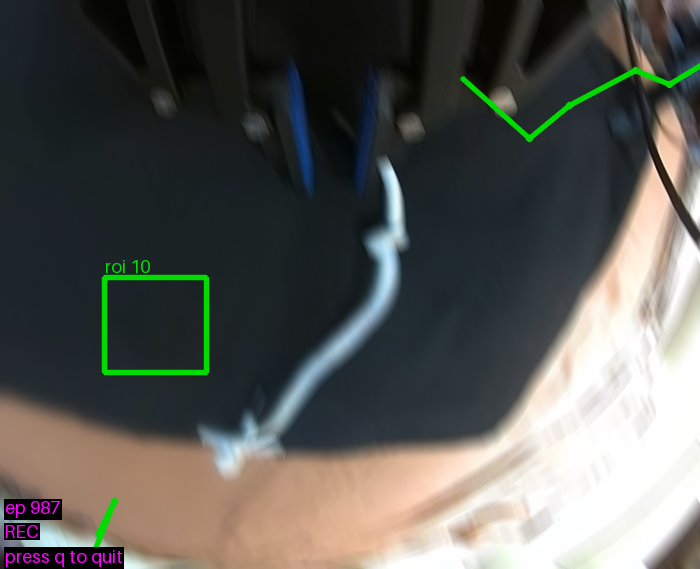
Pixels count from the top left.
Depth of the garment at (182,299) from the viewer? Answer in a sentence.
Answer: The range from the camera to the garment at (182,299) is 12.6 centimetres.
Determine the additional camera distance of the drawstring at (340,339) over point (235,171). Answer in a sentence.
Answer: How much farther the drawstring at (340,339) is than point (235,171) from the camera: 3.4 centimetres.
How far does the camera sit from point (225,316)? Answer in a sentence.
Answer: The camera is separated from point (225,316) by 13.5 centimetres.
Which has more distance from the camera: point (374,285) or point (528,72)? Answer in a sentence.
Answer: Of point (528,72) and point (374,285), the more distant from the viewpoint is point (374,285).
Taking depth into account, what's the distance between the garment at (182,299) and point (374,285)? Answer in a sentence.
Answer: From the garment at (182,299) to point (374,285) it is 8.9 centimetres.
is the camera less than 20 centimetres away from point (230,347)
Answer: yes
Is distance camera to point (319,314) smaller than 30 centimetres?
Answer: yes
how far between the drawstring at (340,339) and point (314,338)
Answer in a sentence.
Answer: The distance from the drawstring at (340,339) to point (314,338) is 1.3 centimetres.
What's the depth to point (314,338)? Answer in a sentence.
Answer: From the viewpoint of this photo, point (314,338) is 14.9 centimetres away.
